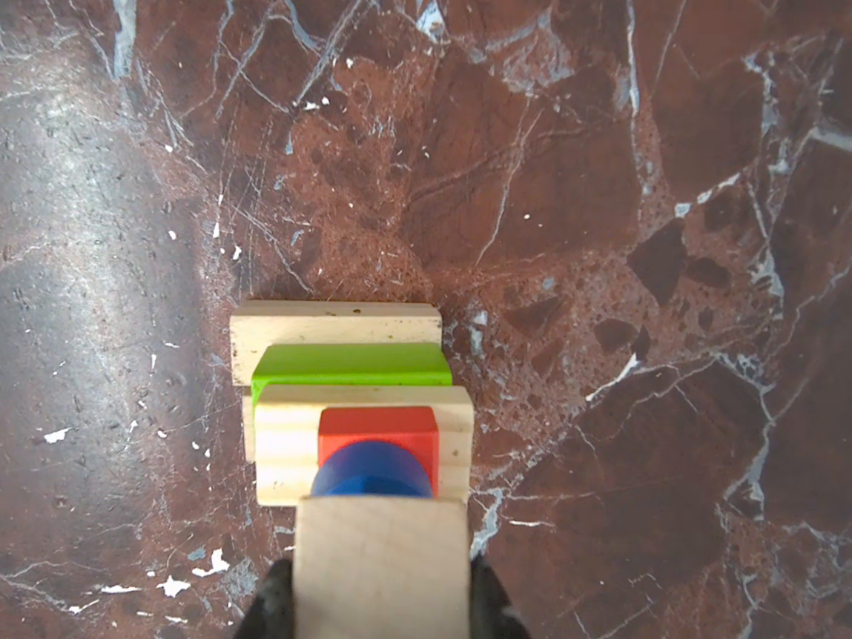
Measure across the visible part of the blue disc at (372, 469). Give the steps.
Physical size: about 2.3 cm
Endpoints: (321, 468), (424, 470)
Size in pixels = sqrt((424 - 321)^2 + (470 - 468)^2) = 103 px
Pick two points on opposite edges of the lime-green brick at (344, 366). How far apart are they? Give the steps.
Physical size: about 6.0 cm
Endpoints: (255, 372), (445, 360)
Size in pixels = sqrt((445 - 255)^2 + (372 - 360)^2) = 190 px
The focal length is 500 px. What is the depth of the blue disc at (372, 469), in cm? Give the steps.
Distance = focal length * physical size / size in pixels = 500 * 2.3 / 103 = 11.2 cm
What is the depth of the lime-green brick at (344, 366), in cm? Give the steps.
Distance = focal length * physical size / size in pixels = 500 * 6.0 / 190 = 15.8 cm
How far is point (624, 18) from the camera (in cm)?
18.6
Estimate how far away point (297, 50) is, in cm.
18.6
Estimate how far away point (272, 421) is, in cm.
13.6
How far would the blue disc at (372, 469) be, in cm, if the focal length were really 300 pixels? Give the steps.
Distance = focal length * physical size / size in pixels = 300 * 2.3 / 103 = 6.7 cm
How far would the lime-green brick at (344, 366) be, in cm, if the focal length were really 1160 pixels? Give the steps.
Distance = focal length * physical size / size in pixels = 1160 * 6.0 / 190 = 36.6 cm
